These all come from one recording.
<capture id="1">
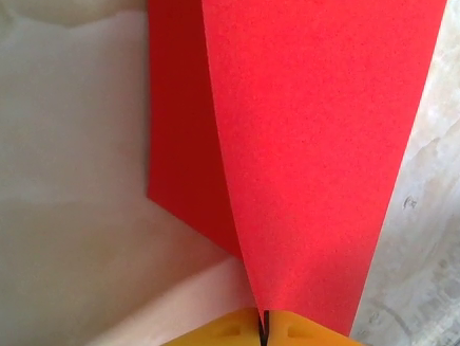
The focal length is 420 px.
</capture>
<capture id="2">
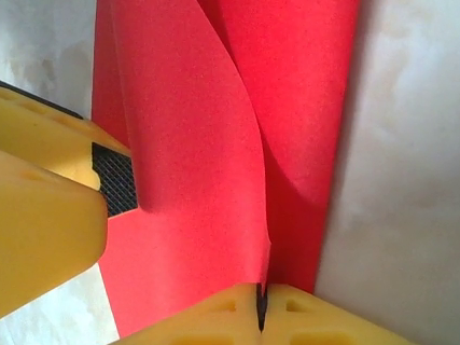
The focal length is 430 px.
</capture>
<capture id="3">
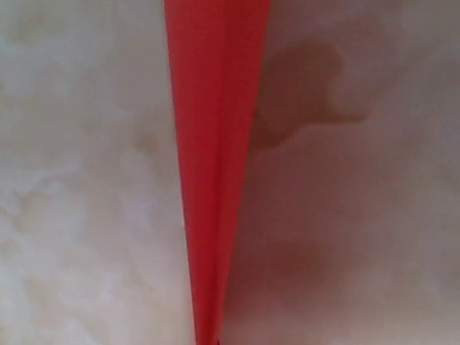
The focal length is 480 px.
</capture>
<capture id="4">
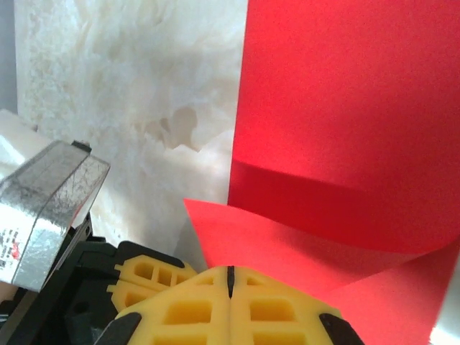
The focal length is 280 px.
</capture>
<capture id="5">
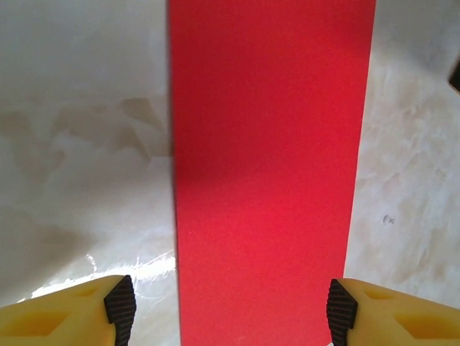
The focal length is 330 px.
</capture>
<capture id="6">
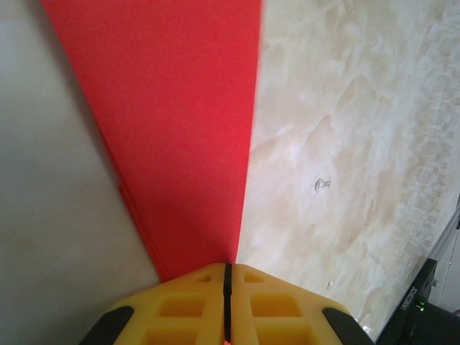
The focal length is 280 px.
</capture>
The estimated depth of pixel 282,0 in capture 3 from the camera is 0.147m.
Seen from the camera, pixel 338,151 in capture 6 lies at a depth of 0.132m.
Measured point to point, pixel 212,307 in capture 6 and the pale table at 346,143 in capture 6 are 0.105m apart.
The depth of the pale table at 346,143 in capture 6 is 0.136m.
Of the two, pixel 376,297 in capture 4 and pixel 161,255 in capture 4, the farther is pixel 161,255 in capture 4.
